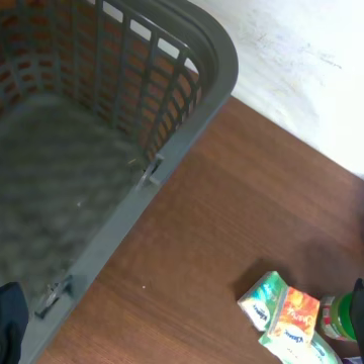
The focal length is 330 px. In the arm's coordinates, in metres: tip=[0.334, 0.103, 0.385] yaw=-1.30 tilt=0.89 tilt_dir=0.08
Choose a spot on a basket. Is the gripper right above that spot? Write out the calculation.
Basket: at (169, 61)
Where the gripper would land: (121, 320)
Gap right in the picture ≈ 0.014 m
Gap up in the picture ≈ 0.248 m
Picture right, in the arm's axes = (cos(yaw), sin(yaw)) = (cos(-1.30), sin(-1.30)) = (0.267, -0.964)
Picture up, in the arm's axes = (-sin(yaw), cos(yaw)) = (0.964, 0.267)
Move = gap right × picture right + gap up × picture up = 0.014 × (0.267, -0.964) + 0.248 × (0.964, 0.267) = (0.243, 0.053) m
New position = tip + move = (0.334, 0.103) + (0.243, 0.053) = (0.577, 0.156) m
Distance to move = √(0.243² + 0.053²) = 0.249 m
Lined up (within 0.02 m)? 0.249 ≥ 0.02, so no
